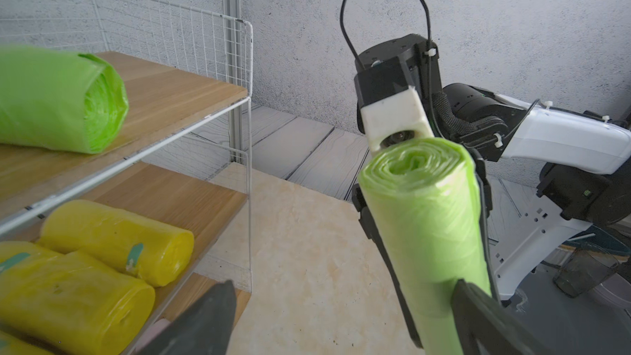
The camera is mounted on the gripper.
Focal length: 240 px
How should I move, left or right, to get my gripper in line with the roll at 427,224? Right.
